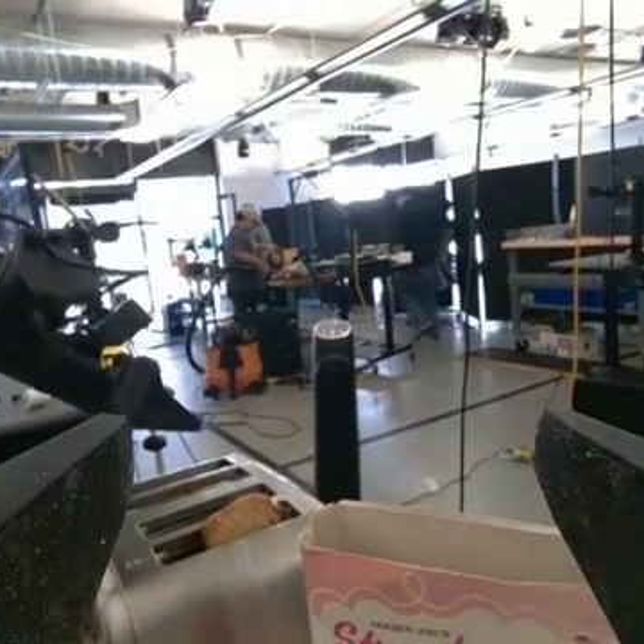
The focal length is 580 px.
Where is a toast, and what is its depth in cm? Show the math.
Pixel: (249, 516)
Endpoints: (201, 533), (276, 504)
Span in pixels = sqrt((276 - 201)^2 + (533 - 504)^2) = 80 px
Physical span: about 7.7 cm
Depth = focal length * physical span / span in pixels = 580 * 7.7 / 80 = 55.8 cm
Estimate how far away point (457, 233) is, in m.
4.908
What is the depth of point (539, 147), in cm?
503.6
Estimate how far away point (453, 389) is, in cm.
408.4
